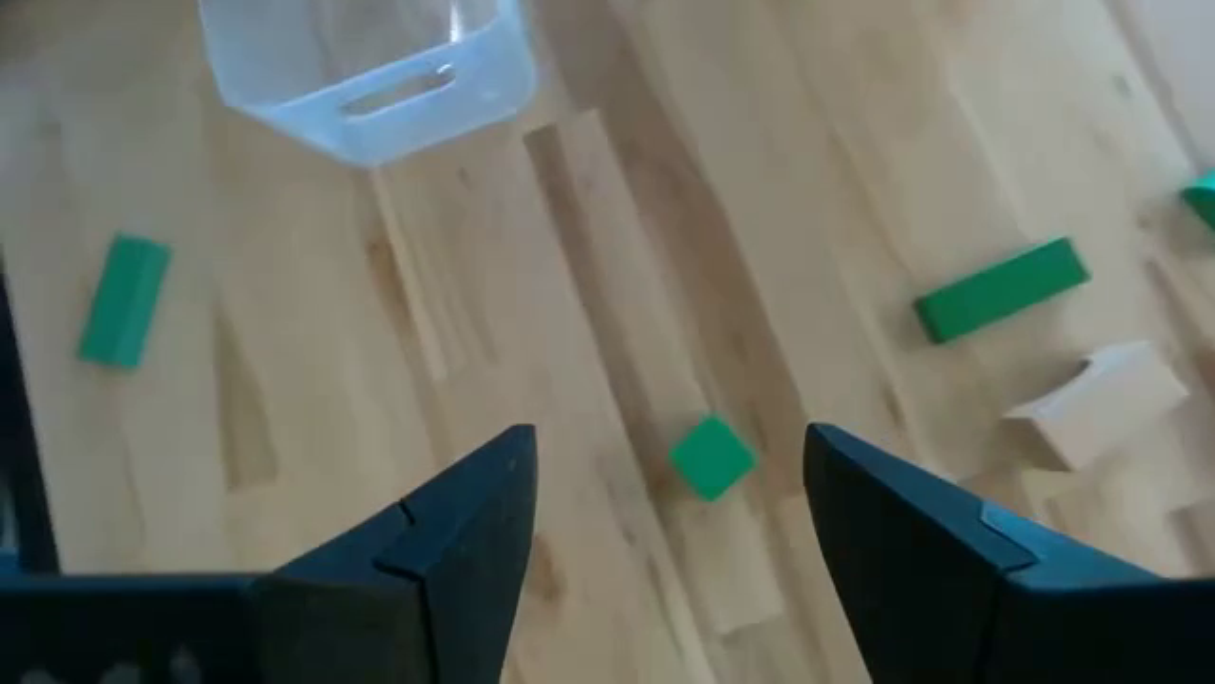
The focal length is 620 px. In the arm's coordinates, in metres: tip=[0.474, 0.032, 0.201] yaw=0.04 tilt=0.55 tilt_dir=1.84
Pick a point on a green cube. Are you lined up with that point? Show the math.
Green cube: pixel (710, 455)
Going straight down, the gripper lands at: (697, 452)
Error right in the picture ≈ 0.006 m
Error up in the picture ≈ -0.002 m
Picture right, in the arm's axes = (cos(yaw), sin(yaw)) = (cos(0.04), sin(0.04)) = (0.999, 0.040)
Picture up, in the arm's axes = (-sin(yaw), cos(yaw)) = (-0.040, 0.999)
Move = error right × picture right + error up × picture up = 0.006 × (0.999, 0.040) + (-0.002) × (-0.040, 0.999) = (0.006, -0.002) m
New position = tip + move = (0.474, 0.032) + (0.006, -0.002) = (0.480, 0.030) m
Length of the move = √(0.006² + (-0.002)²) = 0.006 m
Lined up (within 0.02 m)? 0.006 < 0.02, so yes
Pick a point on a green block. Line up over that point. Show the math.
Green block: pixel (1045, 272)
Going straight down, the gripper lands at: (697, 452)
Error right in the picture ≈ 0.167 m
Error up in the picture ≈ 0.084 m
Picture right, in the arm's axes = (cos(yaw), sin(yaw)) = (cos(0.04), sin(0.04)) = (0.999, 0.040)
Picture up, in the arm's axes = (-sin(yaw), cos(yaw)) = (-0.040, 0.999)
Move = error right × picture right + error up × picture up = 0.167 × (0.999, 0.040) + 0.084 × (-0.040, 0.999) = (0.163, 0.091) m
New position = tip + move = (0.474, 0.032) + (0.163, 0.091) = (0.637, 0.123) m
Length of the move = √(0.163² + 0.091²) = 0.187 m
Lined up before the move (within 0.02 m)? 0.187 ≥ 0.02, so no
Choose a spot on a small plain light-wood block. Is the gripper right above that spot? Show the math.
Small plain light-wood block: pixel (1124, 390)
Going straight down, the gripper lands at: (697, 452)
Error right in the picture ≈ 0.185 m
Error up in the picture ≈ 0.026 m
Picture right, in the arm's axes = (cos(yaw), sin(yaw)) = (cos(0.04), sin(0.04)) = (0.999, 0.040)
Picture up, in the arm's axes = (-sin(yaw), cos(yaw)) = (-0.040, 0.999)
Move = error right × picture right + error up × picture up = 0.185 × (0.999, 0.040) + 0.026 × (-0.040, 0.999) = (0.184, 0.033) m
New position = tip + move = (0.474, 0.032) + (0.184, 0.033) = (0.658, 0.065) m
Length of the move = √(0.184² + 0.033²) = 0.187 m
Lined up (within 0.02 m)? 0.187 ≥ 0.02, so no
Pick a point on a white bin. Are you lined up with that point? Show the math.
White bin: pixel (373, 76)
Going straight down, the gripper lands at: (697, 452)
Error right in the picture ≈ -0.137 m
Error up in the picture ≈ 0.160 m
Picture right, in the arm's axes = (cos(yaw), sin(yaw)) = (cos(0.04), sin(0.04)) = (0.999, 0.040)
Picture up, in the arm's axes = (-sin(yaw), cos(yaw)) = (-0.040, 0.999)
Move = error right × picture right + error up × picture up = -0.137 × (0.999, 0.040) + 0.160 × (-0.040, 0.999) = (-0.143, 0.154) m
New position = tip + move = (0.474, 0.032) + (-0.143, 0.154) = (0.331, 0.186) m
Length of the move = √((-0.143)² + 0.154²) = 0.210 m
Lined up (within 0.02 m)? 0.210 ≥ 0.02, so no
